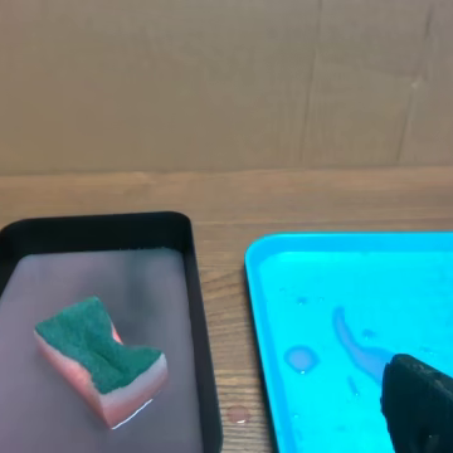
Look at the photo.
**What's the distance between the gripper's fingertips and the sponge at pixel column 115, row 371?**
7.1 inches

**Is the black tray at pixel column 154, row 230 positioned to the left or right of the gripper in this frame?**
left

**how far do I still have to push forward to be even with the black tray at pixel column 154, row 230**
12.0 inches

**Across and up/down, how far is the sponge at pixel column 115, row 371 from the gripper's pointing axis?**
left: 1.7 inches, then down: 4.9 inches

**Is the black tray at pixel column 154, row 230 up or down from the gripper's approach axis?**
down

